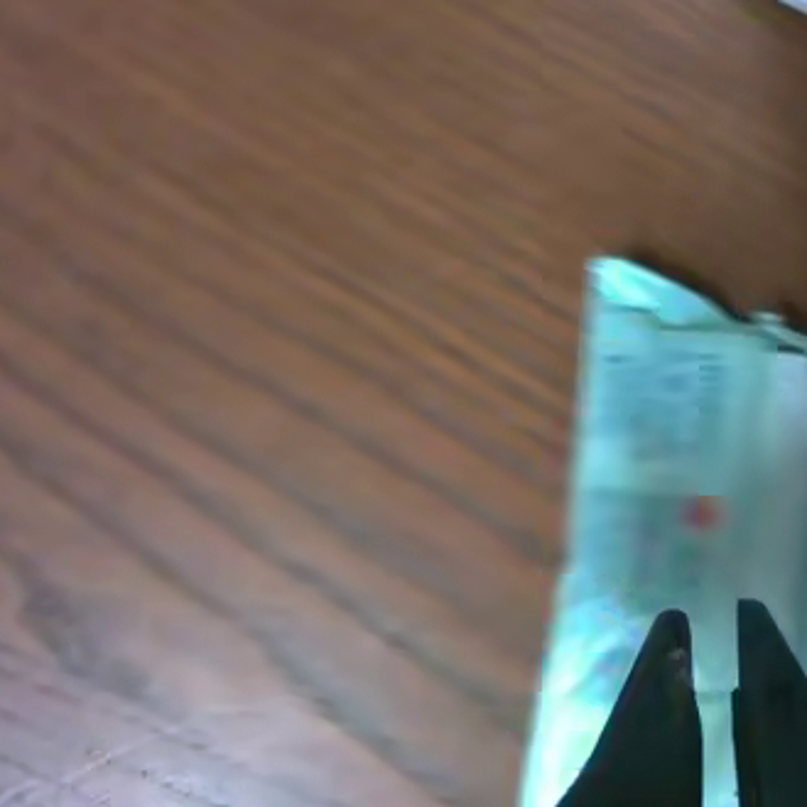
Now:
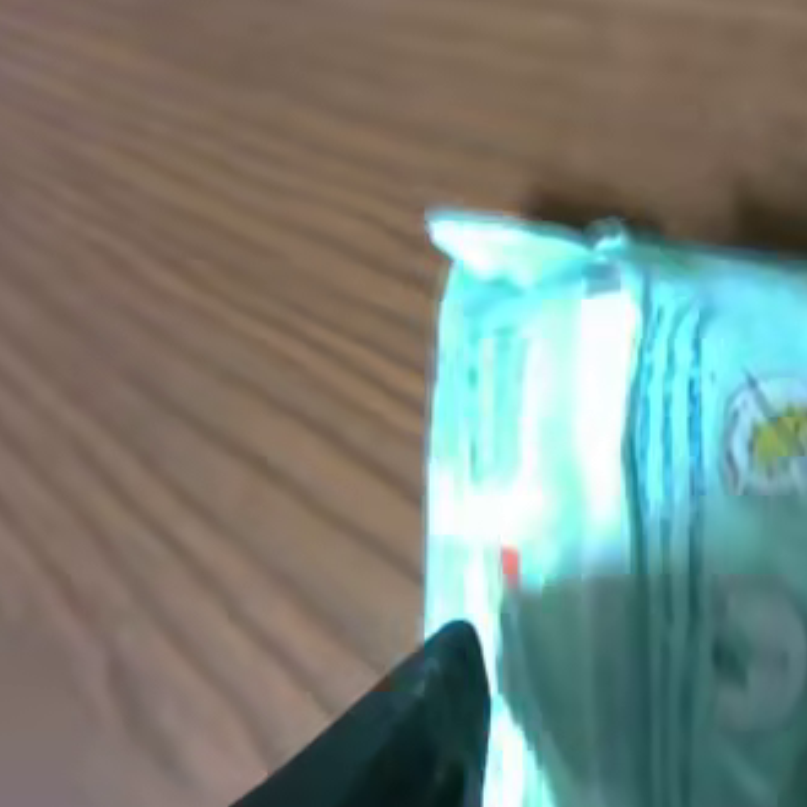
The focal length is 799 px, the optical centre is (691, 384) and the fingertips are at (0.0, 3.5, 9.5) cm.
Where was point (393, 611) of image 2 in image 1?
[457, 546]
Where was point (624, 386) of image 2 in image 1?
out of view
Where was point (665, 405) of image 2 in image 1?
out of view
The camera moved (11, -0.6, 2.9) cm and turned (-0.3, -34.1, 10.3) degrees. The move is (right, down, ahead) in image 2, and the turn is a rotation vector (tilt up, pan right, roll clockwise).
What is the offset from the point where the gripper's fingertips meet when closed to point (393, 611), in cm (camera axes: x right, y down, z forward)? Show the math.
Match in image 1: (457, 546)
Lens distortion: small
Corrected for the turn = (457, 546) rotated by (0.3, 34.1, -10.3) degrees = (978, 540)
Parallax in x = 978 − 393 = 585 px
Pixels from centre = 978 − 691 = 287 px
Depth = (focal length × move right − pixels from centre × move ahead) / parallax = (799 × 11 − 287 × 2.9) / 585 = (8789 − 832.3) / 585 = 7956.7 / 585 = 13.6 cm
Right of the camera = (x − centre x) × depth / focal length = (393 − 691) × 13.6 / 799 = -5.1 cm
Down from the camera = (y − centre y) × depth / focal length = (611 − 384) × 13.6 / 799 = 3.9 cm
From the fingertips = (right, down, depth) − fingertips = (-5.1, 3.9, 13.6) − (0.0, 3.5, 9.5) = (-5.1, 0.4, 4.1) cm
If I closed now, would that point be between the fingertips? no
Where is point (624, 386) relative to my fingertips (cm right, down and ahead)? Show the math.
Match in image 1: out of view, so can't triangulate
Estimated depth ≈ 8.6 cm
Right of the camera = (x − centre x) × depth / focal length = (624 − 691) × 8.6 / 799 = -0.7 cm
Down from the camera = (y − centre y) × depth / focal length = (386 − 384) × 8.6 / 799 = 0.0 cm
From the fingertips = (right, down, depth) − fingertips = (-0.7, 0.0, 8.6) − (0.0, 3.5, 9.5) = (-0.7, -3.5, -0.9) cm
If I closed now, would that point be between the fingertips? no
